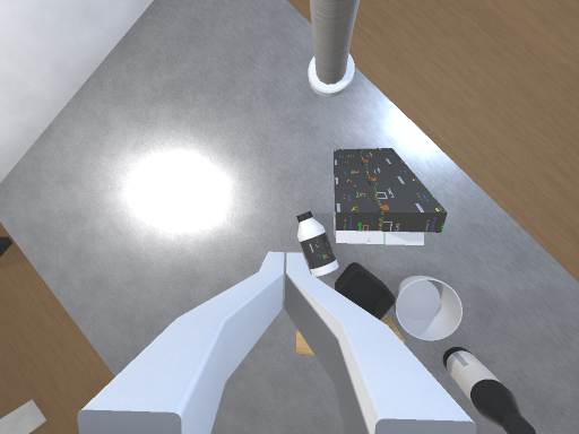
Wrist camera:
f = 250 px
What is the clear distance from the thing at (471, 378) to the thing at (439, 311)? 5.7 cm
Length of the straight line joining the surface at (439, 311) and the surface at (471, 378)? 10.6 cm
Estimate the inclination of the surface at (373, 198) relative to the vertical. 29°
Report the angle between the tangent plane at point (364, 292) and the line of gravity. 90°
